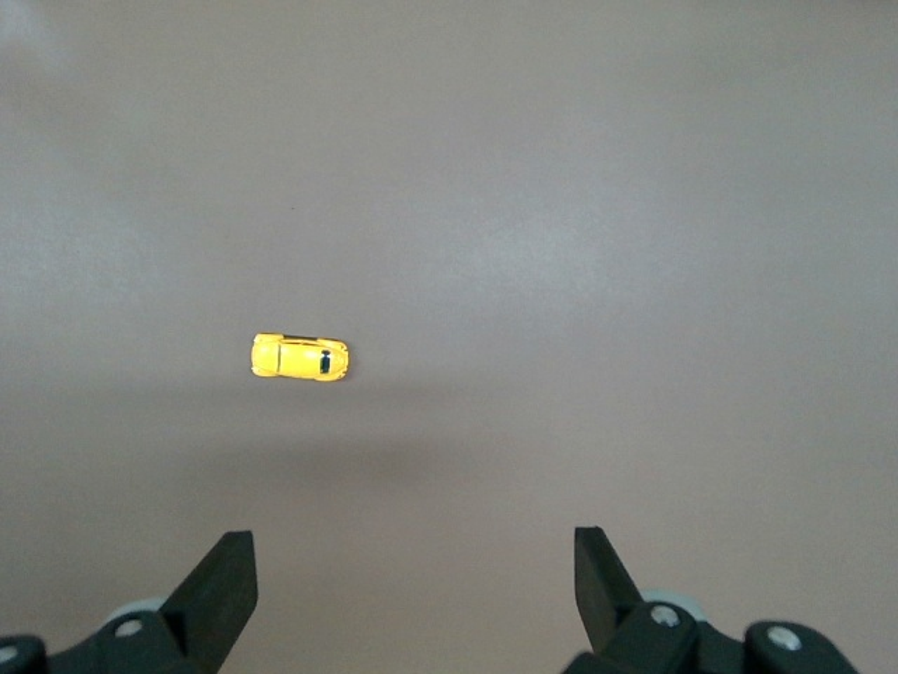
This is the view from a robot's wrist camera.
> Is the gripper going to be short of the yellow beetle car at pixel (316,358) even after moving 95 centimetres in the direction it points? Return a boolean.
false
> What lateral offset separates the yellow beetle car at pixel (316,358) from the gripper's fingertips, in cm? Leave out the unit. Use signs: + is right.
-13.0
